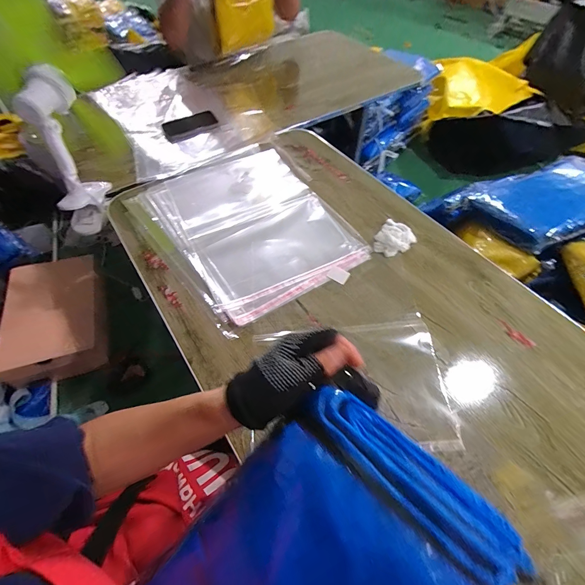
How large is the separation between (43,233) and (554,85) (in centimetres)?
250.8

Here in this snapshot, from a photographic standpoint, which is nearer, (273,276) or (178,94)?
(273,276)

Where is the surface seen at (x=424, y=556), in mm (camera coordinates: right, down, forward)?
(102, 204, 232)

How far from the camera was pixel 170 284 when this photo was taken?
1.913 feet

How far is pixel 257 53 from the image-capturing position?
1190 mm

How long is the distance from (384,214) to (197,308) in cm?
45.0

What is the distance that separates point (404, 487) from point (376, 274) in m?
0.405

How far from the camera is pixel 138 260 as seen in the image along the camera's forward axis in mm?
619

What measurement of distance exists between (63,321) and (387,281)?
0.979 metres

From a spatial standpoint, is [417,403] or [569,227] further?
[569,227]

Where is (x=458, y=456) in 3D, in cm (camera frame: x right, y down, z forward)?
(23.1, 22.9, 41.7)

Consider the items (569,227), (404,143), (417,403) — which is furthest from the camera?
(404,143)

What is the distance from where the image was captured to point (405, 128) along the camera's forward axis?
151.9 cm

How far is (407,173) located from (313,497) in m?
1.845

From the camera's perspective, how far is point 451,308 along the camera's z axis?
0.557m

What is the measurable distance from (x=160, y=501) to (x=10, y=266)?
3.535ft

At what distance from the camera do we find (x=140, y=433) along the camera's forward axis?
0.296m

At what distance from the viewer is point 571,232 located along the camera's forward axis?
0.682 meters

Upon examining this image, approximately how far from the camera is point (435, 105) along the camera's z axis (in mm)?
1616

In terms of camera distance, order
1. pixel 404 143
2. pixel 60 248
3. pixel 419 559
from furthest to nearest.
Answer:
pixel 404 143, pixel 60 248, pixel 419 559

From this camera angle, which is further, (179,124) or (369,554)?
(179,124)

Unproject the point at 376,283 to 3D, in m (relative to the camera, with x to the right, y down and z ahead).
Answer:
(0.163, -0.017, 0.581)

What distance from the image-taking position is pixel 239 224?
0.665 m
